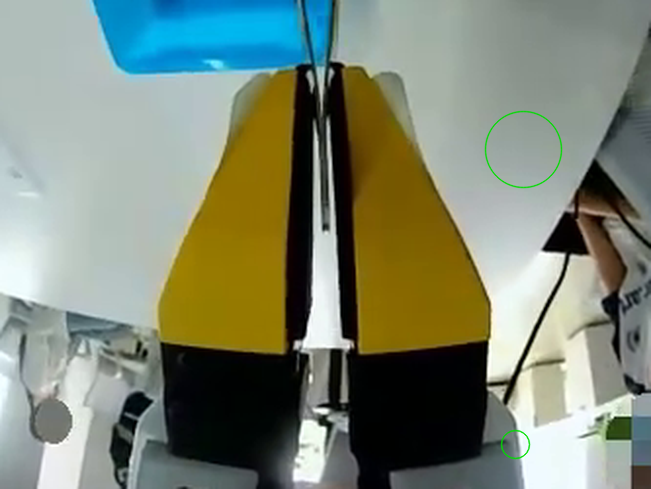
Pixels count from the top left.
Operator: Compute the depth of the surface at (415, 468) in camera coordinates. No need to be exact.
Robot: The camera is 6 cm from the surface at (415, 468).
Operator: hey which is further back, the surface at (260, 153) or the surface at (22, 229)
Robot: The farther one is the surface at (22, 229).
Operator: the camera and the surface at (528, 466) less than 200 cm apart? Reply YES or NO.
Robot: NO
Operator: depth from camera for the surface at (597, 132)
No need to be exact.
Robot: I'd say 27 cm.
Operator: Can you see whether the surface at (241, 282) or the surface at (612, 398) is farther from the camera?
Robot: My answer is the surface at (612, 398).
